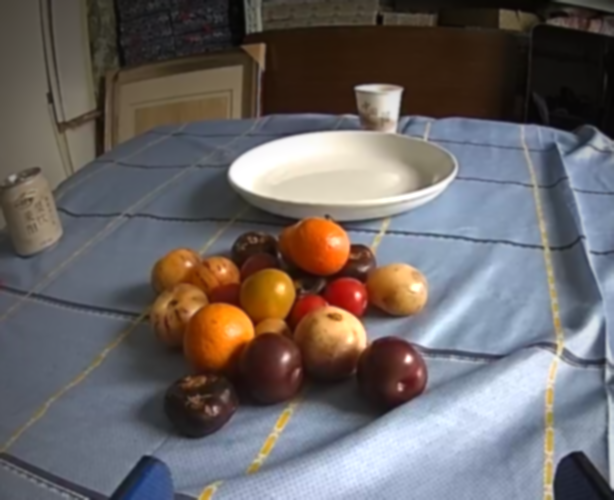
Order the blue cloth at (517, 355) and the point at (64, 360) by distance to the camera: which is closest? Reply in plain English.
The blue cloth at (517, 355).
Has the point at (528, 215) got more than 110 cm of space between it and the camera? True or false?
false
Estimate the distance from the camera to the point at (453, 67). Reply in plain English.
139.1 cm from the camera.
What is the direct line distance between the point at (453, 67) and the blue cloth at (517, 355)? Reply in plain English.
Estimated: 133.5 cm.
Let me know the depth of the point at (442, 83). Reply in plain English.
Looks like 142.4 cm.
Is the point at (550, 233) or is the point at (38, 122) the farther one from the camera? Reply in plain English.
The point at (38, 122), it's more distant.
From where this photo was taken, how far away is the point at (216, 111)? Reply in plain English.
The depth is 160.4 cm.
